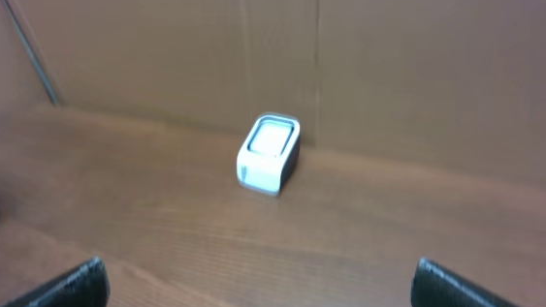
Query: How far away does the surface at (47, 93) sit from the point where this was shot? Roughly is fine.
Result: 98 cm.
Query: Depth reading at the surface at (278, 285)? Roughly is fine.
Result: 43 cm.
Query: Measured from the camera, is the surface at (9, 272) farther than the surface at (65, 107)?
Result: No.
Query: What's the z-distance of the surface at (323, 137) from the camera? Roughly is fine.
Result: 67 cm.
Query: What's the distance to the surface at (127, 97) from the camera position? Roughly is fine.
Result: 83 cm.
Query: Can you tell how far the surface at (156, 80) is from the camera? Roughly is fine.
Result: 76 cm.
Query: Give an estimate of the distance between the surface at (323, 137) and the surface at (47, 93). Roughly is fine.
Result: 91 cm.
